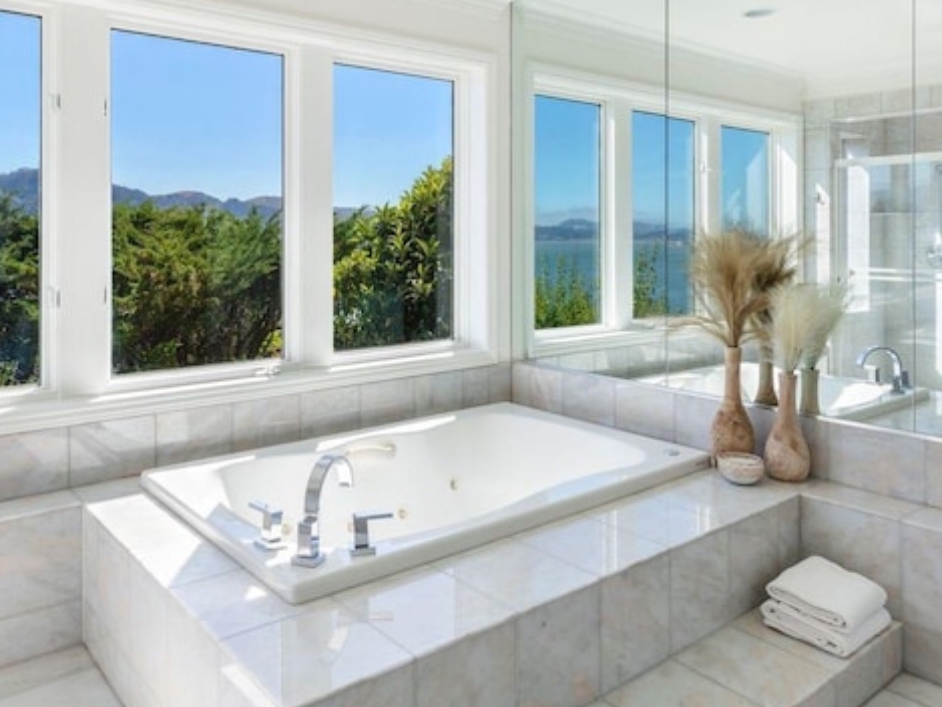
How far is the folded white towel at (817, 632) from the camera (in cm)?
221.1
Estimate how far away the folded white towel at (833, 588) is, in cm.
224.8
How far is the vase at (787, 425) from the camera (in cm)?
267.6
